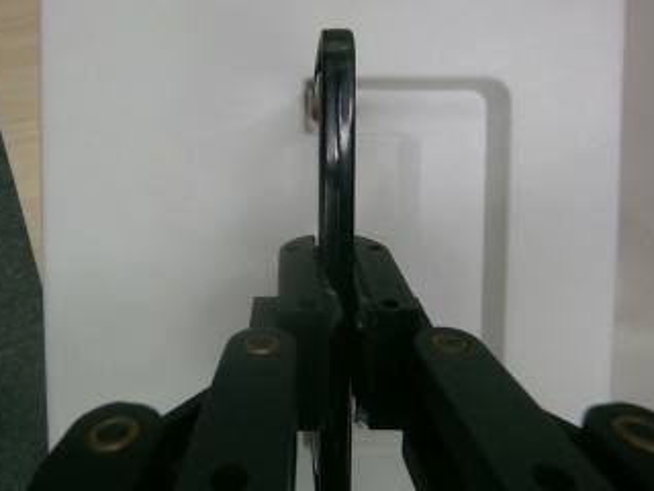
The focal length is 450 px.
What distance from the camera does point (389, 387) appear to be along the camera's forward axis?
0.082m

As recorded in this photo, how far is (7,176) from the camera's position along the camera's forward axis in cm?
87.3

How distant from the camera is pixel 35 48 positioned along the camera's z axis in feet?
0.926

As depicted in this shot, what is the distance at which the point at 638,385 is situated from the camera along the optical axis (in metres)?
0.364

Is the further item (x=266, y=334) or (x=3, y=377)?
(x=3, y=377)

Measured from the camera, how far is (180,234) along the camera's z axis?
17.1cm

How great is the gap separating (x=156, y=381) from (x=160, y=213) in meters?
0.068

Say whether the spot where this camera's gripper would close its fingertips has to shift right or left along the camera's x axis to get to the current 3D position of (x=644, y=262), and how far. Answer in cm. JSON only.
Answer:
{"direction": "right", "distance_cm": 24.0}

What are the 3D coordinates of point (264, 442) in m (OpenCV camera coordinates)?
(-0.008, 0.024, 0.053)

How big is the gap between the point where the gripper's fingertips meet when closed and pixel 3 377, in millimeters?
1078

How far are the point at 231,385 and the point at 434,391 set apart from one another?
30 millimetres

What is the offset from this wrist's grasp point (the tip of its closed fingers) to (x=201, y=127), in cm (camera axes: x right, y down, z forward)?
(-4.8, -5.3, 5.4)

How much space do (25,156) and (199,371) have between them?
216mm

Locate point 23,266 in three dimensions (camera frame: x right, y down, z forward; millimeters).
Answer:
(-644, 46, 884)

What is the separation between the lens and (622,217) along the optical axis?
0.349 m

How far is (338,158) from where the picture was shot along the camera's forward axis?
0.304 feet

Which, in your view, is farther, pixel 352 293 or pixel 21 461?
pixel 21 461

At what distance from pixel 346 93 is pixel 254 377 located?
2.31 inches

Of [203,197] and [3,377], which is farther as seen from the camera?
[3,377]

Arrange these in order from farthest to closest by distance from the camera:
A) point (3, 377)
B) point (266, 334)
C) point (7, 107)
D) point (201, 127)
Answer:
point (3, 377), point (7, 107), point (201, 127), point (266, 334)

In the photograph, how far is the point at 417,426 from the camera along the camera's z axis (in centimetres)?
7.6

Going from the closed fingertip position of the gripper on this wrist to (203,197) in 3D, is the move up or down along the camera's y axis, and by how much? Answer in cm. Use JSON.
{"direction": "up", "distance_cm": 2.6}

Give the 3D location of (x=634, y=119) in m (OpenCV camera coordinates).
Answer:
(0.224, -0.092, 0.344)

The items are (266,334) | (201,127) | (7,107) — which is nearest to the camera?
(266,334)

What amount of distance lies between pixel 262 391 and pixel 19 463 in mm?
1173

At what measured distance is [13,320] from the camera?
88.5cm
